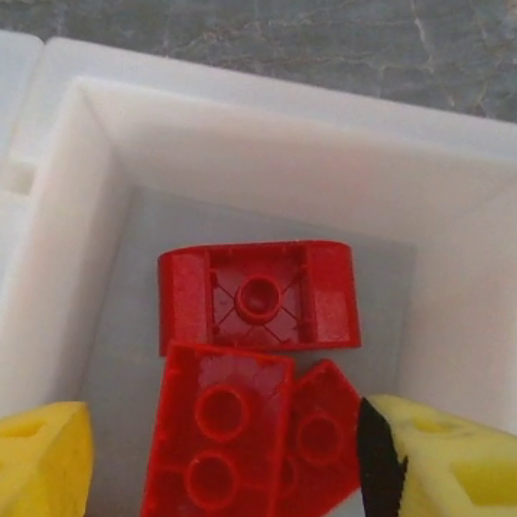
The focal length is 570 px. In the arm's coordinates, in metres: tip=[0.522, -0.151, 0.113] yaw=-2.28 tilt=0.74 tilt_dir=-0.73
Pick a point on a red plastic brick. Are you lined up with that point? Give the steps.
Red plastic brick: at (223, 412)
Where the gripper would land if it went straight down: (216, 415)
Error right in the picture ≈ 0.002 m
Error up in the picture ≈ 0.001 m
Picture right, in the arm's axes = (cos(yaw), sin(yaw)) = (cos(-2.28), sin(-2.28)) = (-0.651, -0.759)
Picture up, in the arm's axes = (-sin(yaw), cos(yaw)) = (0.759, -0.651)
Move = error right × picture right + error up × picture up = 0.002 × (-0.651, -0.759) + 0.001 × (0.759, -0.651) = (-0.001, -0.002) m
Goal = tip + move = (0.522, -0.151) + (-0.001, -0.002) = (0.521, -0.153) m
Length of the move = √((-0.001)² + (-0.002)²) = 0.002 m
Lined up (within 0.02 m)? 0.002 < 0.02, so yes
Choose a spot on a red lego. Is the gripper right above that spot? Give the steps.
Red lego: at (319, 480)
Where the gripper would land if it went straight down: (216, 415)
Error right in the picture ≈ 0.025 m
Error up in the picture ≈ -0.015 m
Picture right, in the arm's axes = (cos(yaw), sin(yaw)) = (cos(-2.28), sin(-2.28)) = (-0.651, -0.759)
Picture up, in the arm's axes = (-sin(yaw), cos(yaw)) = (0.759, -0.651)
Move = error right × picture right + error up × picture up = 0.025 × (-0.651, -0.759) + (-0.015) × (0.759, -0.651) = (-0.028, -0.009) m
Goal = tip + move = (0.522, -0.151) + (-0.028, -0.009) = (0.494, -0.160) m
Length of the move = √((-0.028)² + (-0.009)²) = 0.029 m
Lined up (within 0.02 m)? 0.029 ≥ 0.02, so no
